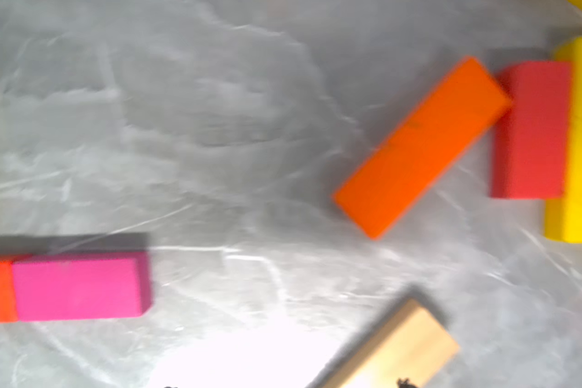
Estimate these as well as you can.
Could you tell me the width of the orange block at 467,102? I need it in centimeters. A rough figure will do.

3 cm

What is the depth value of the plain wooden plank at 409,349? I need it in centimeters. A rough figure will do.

15 cm

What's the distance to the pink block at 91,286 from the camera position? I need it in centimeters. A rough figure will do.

15 cm

